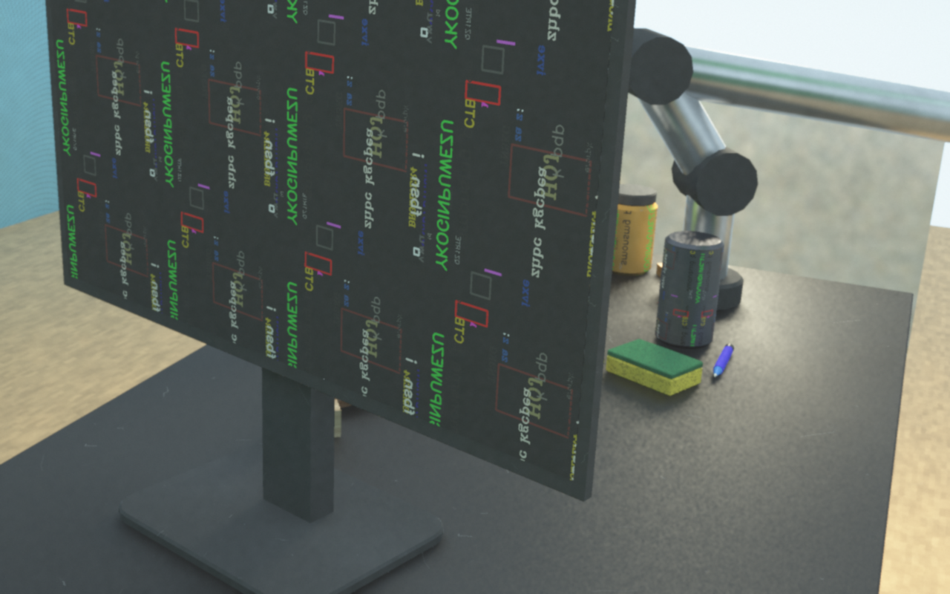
### What's farther from the viewpoint: pixel (x=662, y=208) or the can at (x=689, y=289)?
Pixel (x=662, y=208) is farther.

### How far apart, point to point, are the sponge at (x=654, y=367) and the jar at (x=634, y=230)? Round it.
0.4 m

### Range to the jar at (x=634, y=230)? Round it.
Maybe 1.6 m.

### Quick check: how far is pixel (x=54, y=340) from the can at (x=689, y=289)? Round it.
I'd say 2.9 m.

